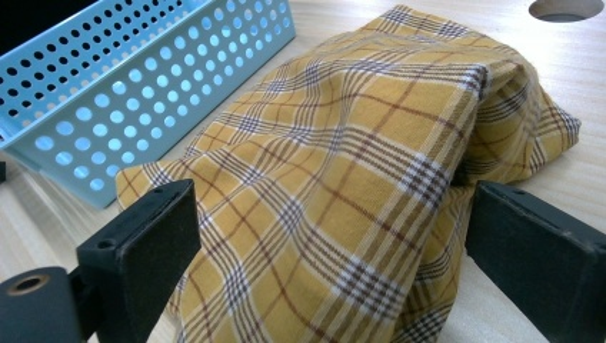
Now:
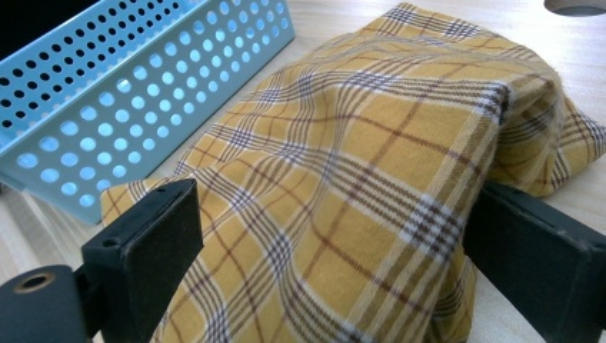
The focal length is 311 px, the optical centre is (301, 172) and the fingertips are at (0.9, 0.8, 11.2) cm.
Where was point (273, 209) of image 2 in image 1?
[284, 180]
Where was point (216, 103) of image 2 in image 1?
[221, 96]
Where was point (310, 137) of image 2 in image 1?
[316, 120]
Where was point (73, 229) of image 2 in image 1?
[82, 213]
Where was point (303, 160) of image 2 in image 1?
[310, 140]
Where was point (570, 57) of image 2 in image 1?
[551, 59]
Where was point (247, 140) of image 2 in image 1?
[256, 126]
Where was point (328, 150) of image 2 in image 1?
[334, 127]
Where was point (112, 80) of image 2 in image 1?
[124, 70]
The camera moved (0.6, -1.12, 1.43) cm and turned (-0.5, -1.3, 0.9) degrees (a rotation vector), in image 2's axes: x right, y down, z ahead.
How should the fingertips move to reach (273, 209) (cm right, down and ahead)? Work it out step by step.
Same point in image 1: (284, 180)
Lens distortion: small
Corrected for the turn = (284, 180) rotated by (0.5, 1.3, -0.9) degrees = (291, 177)
Shift in y = 177 - 209 = -32 px
Pixels from centre = 177 - 172 = 5 px
Depth = (focal length * move down - pixels from centre * move ahead) / shift = (311 * (-1.12) - 5 * 1.43) / (-32) = (-348.32 - 7.15) / (-32) = -355.47 / (-32) = 11.1 cm
Right of the camera = (x - centre x) * depth / focal length = (273 - 301) * 11.1 / 311 = -1.0 cm
Down from the camera = (y - centre y) * depth / focal length = (209 - 172) * 11.1 / 311 = 1.3 cm
Offset = (right, down, depth) - fingertips = (-1.0, 1.3, 11.1) - (0.9, 0.8, 11.2) = (-1.9, 0.5, -0.1) cm
Between the fingers? yes
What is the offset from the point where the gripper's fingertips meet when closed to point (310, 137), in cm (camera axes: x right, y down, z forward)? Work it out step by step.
Same point in image 1: (316, 120)
Lens distortion: small
Corrected for the turn = (316, 120) rotated by (0.5, 1.3, -0.9) degrees = (322, 117)
Shift in y = 117 - 137 = -20 px
Pixels from centre = 117 - 172 = -55 px
Depth = (focal length * move down - pixels from centre * move ahead) / shift = (311 * (-1.12) - (-55) * 1.43) / (-20) = (-348.32 - (-78.65)) / (-20) = -269.67 / (-20) = 13.5 cm
Right of the camera = (x - centre x) * depth / focal length = (310 - 301) * 13.5 / 311 = 0.4 cm
Down from the camera = (y - centre y) * depth / focal length = (137 - 172) * 13.5 / 311 = -1.5 cm
Offset = (right, down, depth) - fingertips = (0.4, -1.5, 13.5) - (0.9, 0.8, 11.2) = (-0.5, -2.3, 2.3) cm
Between the fingers? no
